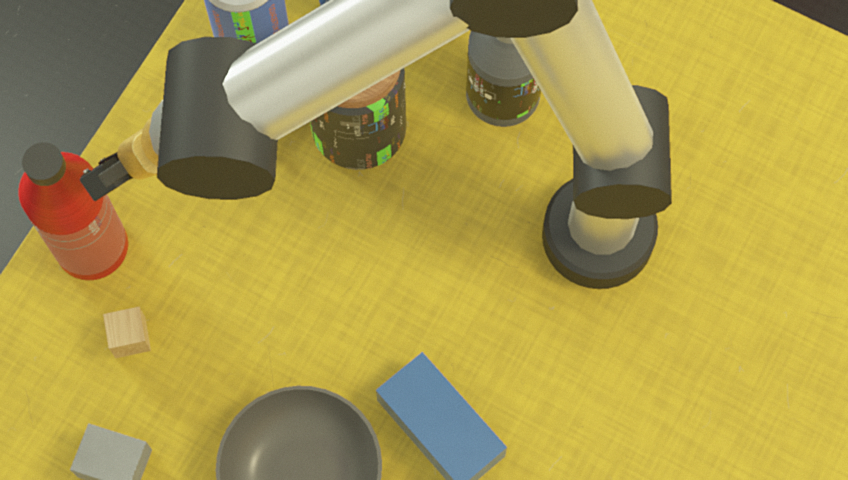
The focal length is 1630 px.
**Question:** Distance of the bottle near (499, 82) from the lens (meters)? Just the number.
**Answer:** 1.33

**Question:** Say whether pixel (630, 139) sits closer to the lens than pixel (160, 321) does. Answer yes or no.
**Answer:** Yes.

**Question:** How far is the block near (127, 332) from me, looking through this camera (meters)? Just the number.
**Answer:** 1.32

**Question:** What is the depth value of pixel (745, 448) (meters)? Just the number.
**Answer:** 1.32

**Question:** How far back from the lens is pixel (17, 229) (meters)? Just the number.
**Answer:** 2.22

